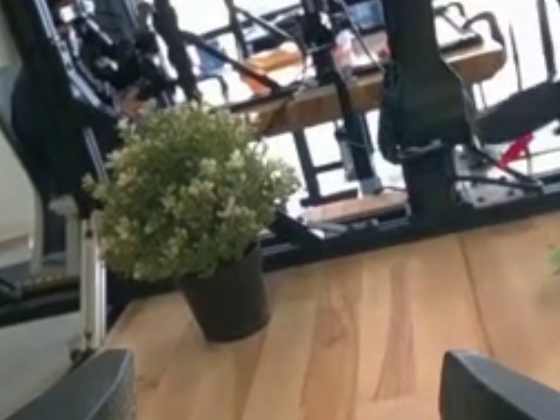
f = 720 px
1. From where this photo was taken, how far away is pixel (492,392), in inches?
3.6 in
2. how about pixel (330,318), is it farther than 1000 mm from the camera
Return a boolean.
False
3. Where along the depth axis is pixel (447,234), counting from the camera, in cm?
76.7 cm
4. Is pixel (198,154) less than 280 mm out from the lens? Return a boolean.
False
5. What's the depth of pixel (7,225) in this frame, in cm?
446.6 cm
